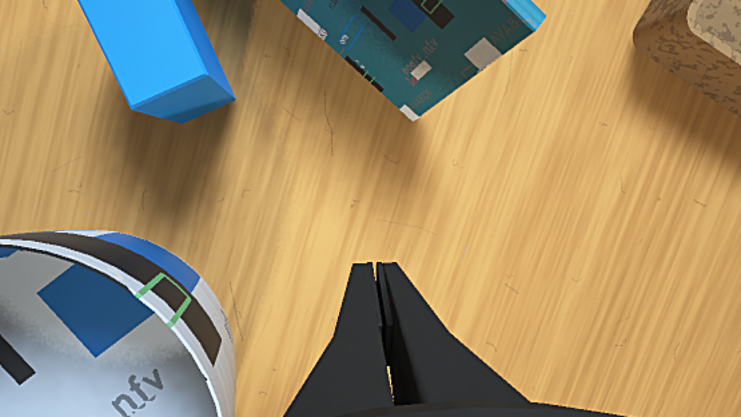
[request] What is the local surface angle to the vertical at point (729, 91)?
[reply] 0°
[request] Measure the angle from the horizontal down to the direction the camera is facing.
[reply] 80°
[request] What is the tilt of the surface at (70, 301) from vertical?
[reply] 90°
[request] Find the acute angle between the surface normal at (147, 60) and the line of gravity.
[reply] 0°
